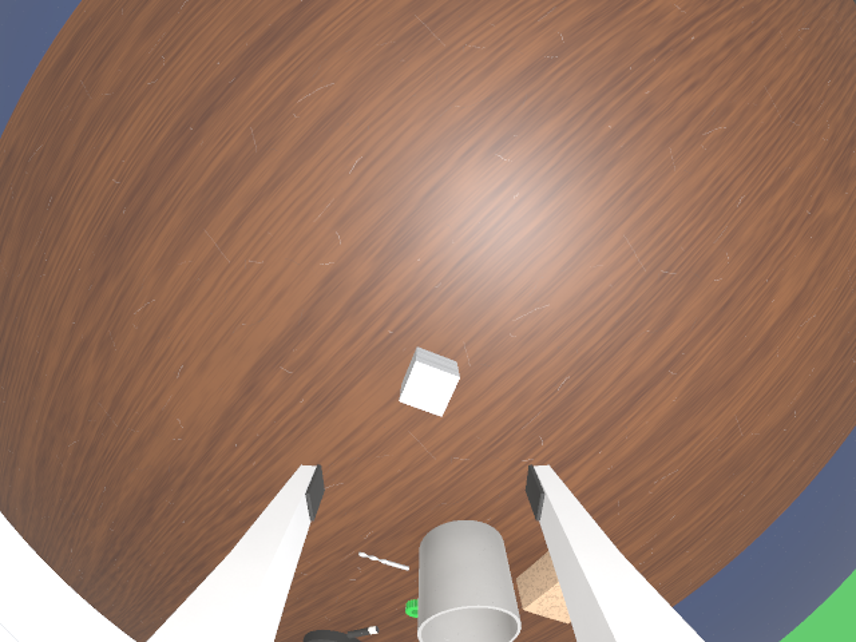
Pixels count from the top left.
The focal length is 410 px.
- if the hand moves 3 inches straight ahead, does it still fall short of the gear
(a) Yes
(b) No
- (a)
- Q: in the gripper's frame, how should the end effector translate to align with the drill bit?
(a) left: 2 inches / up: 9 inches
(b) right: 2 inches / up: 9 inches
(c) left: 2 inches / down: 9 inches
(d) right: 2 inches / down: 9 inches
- (c)
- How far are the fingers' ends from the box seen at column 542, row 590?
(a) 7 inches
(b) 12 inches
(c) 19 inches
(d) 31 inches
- (b)
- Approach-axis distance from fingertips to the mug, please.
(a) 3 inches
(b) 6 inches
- (a)
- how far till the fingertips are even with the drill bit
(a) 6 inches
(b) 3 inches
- (a)
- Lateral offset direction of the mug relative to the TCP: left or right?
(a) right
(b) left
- (a)
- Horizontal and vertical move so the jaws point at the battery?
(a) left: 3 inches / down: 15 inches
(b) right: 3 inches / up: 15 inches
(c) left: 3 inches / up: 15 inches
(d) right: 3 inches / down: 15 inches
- (a)
